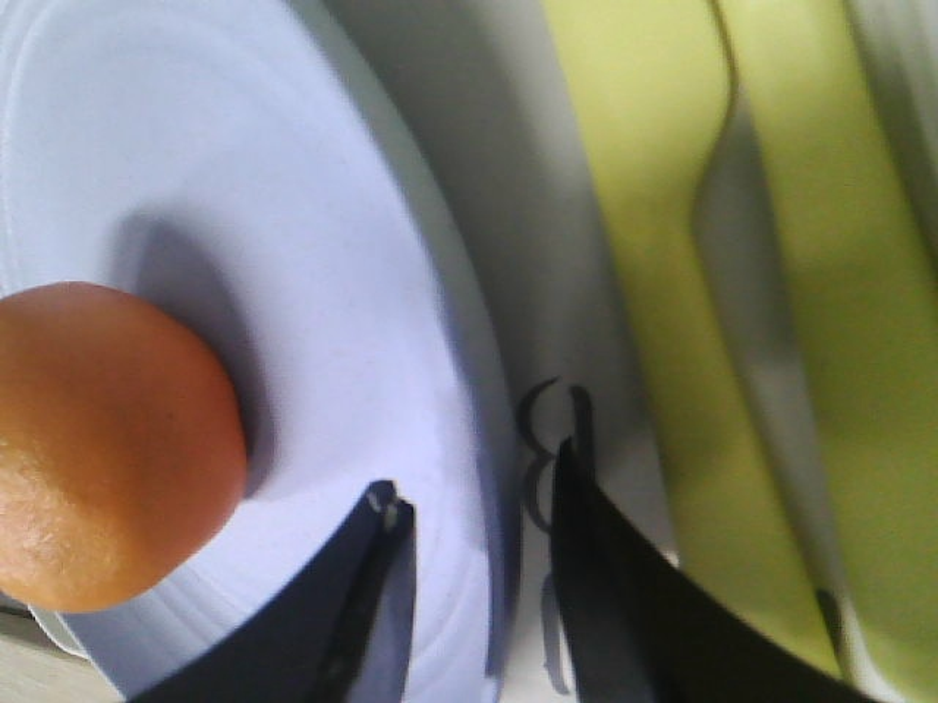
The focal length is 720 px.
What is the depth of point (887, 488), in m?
0.090
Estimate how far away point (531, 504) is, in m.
0.133
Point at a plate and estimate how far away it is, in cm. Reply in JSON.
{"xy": [210, 160], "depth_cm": 15.6}
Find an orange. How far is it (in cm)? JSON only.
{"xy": [125, 457], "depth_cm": 13.8}
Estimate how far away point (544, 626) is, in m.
0.141
